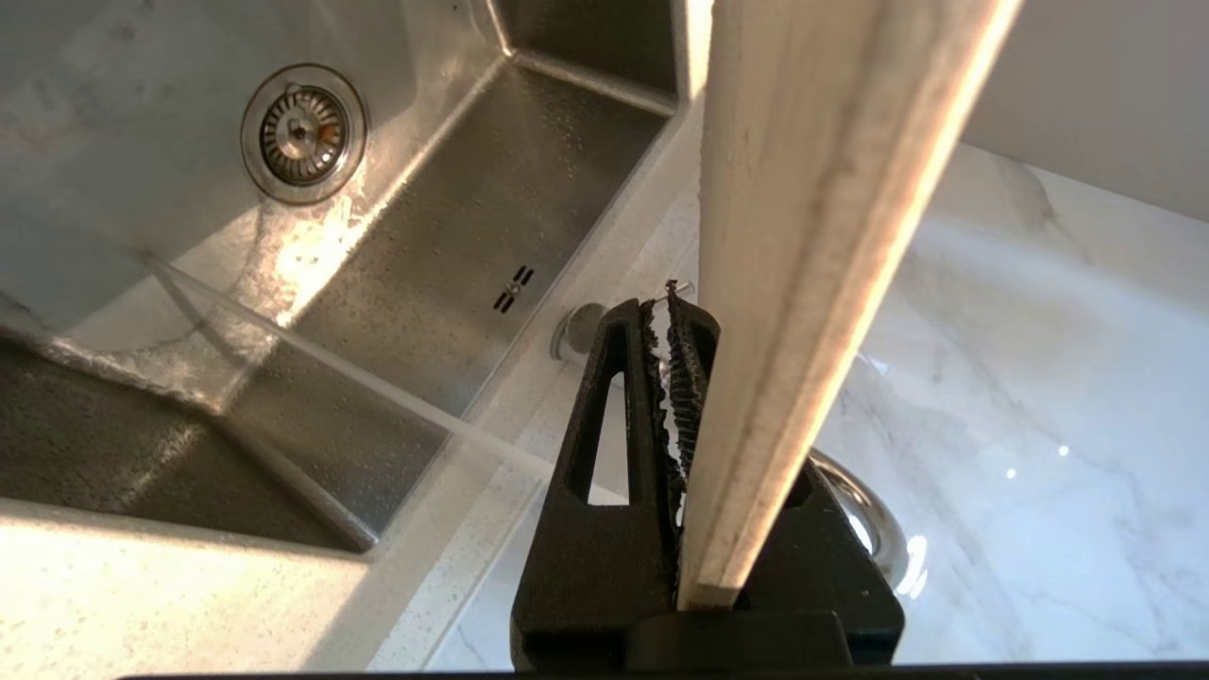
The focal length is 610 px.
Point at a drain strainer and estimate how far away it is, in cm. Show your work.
Location: (304, 116)
Edges: (303, 64), (303, 203)
Size in pixels = 203 - 64 = 139 px
Physical size ~ 11.2 cm
Depth = focal length * physical size / size in pixels = 610 * 11.2 / 139 = 49.2 cm
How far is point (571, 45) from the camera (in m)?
0.607
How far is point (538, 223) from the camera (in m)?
0.577
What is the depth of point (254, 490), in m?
0.462
